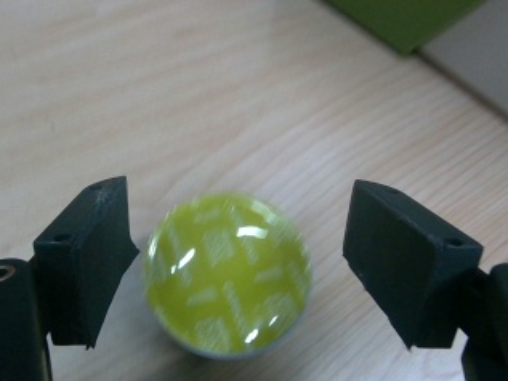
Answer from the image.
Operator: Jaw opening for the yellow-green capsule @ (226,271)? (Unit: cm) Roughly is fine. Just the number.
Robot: 5
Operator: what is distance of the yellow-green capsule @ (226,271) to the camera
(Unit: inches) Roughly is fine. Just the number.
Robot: 4
